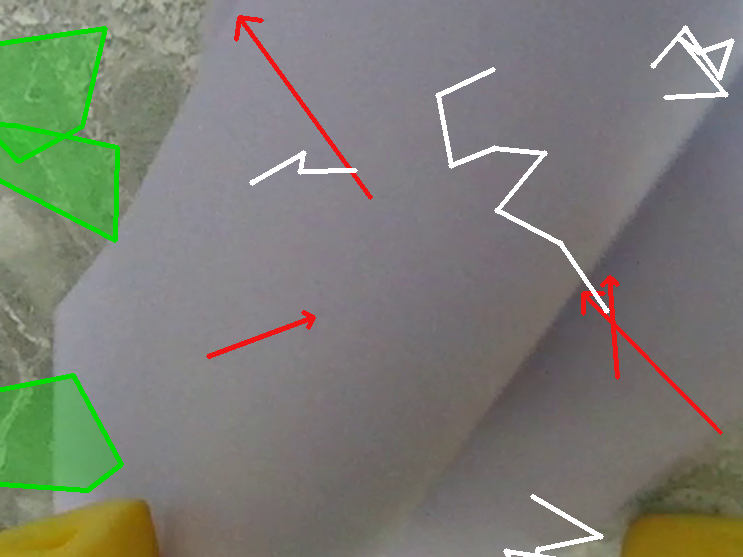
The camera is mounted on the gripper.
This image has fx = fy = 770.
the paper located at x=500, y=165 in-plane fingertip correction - right: 0.3 inches, up: 1.8 inches
